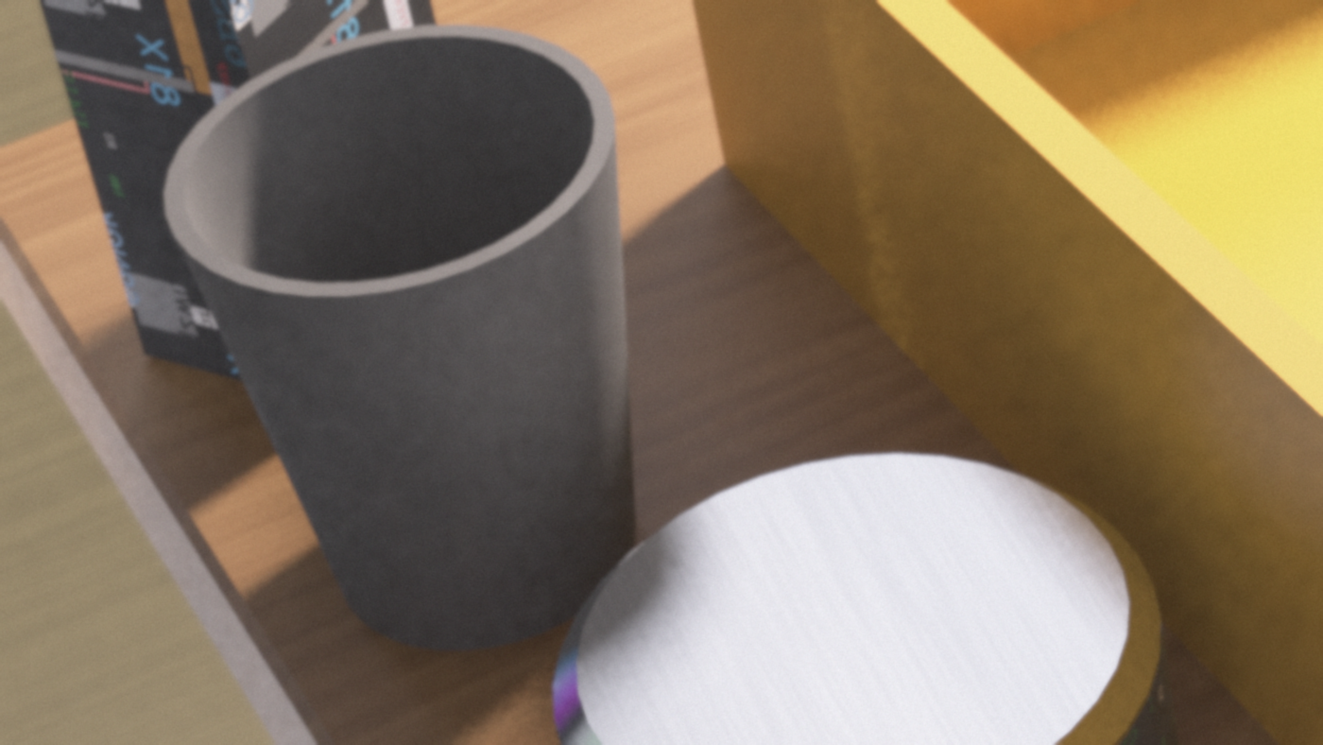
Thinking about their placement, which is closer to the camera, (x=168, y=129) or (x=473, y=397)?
(x=473, y=397)

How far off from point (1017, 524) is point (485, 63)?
0.372 ft

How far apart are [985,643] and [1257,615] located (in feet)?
0.135

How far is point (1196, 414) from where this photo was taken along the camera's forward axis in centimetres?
65.6

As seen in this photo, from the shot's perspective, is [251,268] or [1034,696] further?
[251,268]

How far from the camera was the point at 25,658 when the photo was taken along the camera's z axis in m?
1.233

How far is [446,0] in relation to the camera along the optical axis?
87.0 centimetres

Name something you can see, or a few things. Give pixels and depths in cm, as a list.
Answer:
- cup (446, 372): 68.3 cm

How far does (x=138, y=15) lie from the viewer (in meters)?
0.743

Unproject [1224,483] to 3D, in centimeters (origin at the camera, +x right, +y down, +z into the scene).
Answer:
(7.7, 1.5, 65.7)

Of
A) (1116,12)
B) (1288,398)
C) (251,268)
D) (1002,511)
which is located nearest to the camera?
(1288,398)

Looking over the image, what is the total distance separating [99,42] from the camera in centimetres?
75.3

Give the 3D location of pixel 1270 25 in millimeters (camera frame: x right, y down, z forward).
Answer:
(104, -59, 814)

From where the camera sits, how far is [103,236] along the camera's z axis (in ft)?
2.719

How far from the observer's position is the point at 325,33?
0.752m

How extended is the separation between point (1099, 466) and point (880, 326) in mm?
78

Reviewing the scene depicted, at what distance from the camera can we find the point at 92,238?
829 millimetres

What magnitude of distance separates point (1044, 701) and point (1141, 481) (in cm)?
5.7
